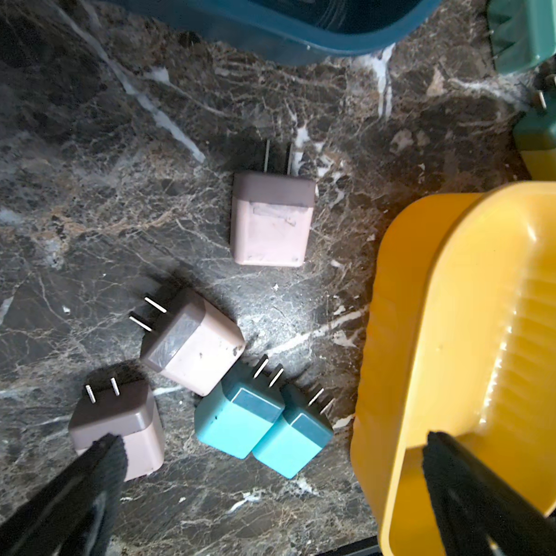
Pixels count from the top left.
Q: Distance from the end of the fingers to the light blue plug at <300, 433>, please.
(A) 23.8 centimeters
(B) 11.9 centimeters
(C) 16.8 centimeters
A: B
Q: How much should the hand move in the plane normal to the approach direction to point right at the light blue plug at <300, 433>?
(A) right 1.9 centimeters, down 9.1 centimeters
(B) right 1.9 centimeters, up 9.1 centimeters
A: A
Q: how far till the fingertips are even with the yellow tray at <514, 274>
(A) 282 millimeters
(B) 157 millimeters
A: B
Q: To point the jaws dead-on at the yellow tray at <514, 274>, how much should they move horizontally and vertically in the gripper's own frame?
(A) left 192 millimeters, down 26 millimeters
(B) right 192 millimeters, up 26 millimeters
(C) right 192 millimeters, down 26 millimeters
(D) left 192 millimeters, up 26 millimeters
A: C
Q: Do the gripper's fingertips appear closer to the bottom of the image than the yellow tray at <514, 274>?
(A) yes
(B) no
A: A
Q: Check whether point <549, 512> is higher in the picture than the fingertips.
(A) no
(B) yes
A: A
